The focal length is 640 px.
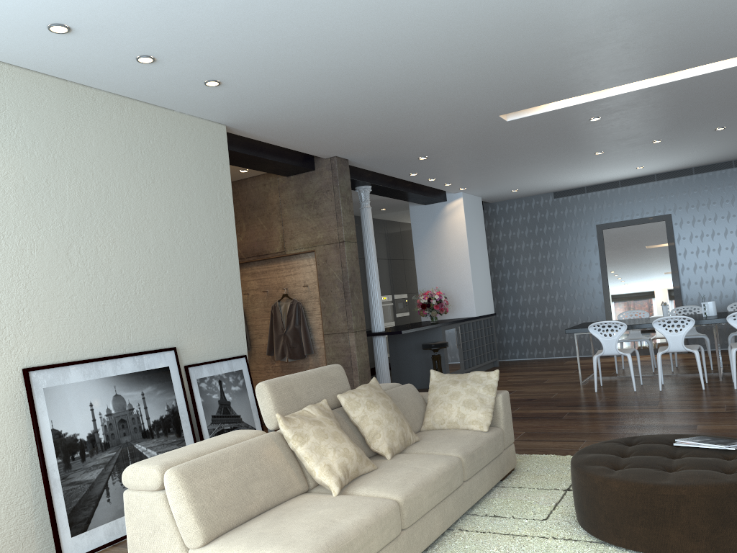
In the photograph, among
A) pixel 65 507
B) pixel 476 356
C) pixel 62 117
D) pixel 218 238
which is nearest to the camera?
pixel 65 507

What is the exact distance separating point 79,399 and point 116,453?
16.9 inches

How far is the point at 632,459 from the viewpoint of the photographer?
3.30 metres

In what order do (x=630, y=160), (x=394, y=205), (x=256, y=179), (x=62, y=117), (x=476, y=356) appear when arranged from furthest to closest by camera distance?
(x=394, y=205) > (x=476, y=356) > (x=630, y=160) > (x=256, y=179) > (x=62, y=117)

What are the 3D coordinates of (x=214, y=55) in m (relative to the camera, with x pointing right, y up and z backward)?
(-0.99, 1.42, -4.10)

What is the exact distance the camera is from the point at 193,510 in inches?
104

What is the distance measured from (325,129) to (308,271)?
196 cm

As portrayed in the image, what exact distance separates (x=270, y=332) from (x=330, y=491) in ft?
14.9

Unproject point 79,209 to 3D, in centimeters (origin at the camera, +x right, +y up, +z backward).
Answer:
(-191, 45, -423)

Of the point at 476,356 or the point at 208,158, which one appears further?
the point at 476,356

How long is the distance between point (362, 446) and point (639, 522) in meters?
1.54

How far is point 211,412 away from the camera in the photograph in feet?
16.2

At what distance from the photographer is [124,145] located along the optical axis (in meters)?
4.61

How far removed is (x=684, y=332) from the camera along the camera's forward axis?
23.2ft

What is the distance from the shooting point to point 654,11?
4140 millimetres

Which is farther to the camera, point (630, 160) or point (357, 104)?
point (630, 160)

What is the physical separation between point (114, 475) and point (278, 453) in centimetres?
149

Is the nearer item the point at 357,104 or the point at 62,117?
the point at 62,117

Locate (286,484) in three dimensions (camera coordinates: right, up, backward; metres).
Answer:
(-0.40, -1.02, -3.13)

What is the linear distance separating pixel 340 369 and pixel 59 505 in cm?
181

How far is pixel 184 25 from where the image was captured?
12.0 feet

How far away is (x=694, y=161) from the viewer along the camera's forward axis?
994cm

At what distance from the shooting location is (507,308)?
39.4ft
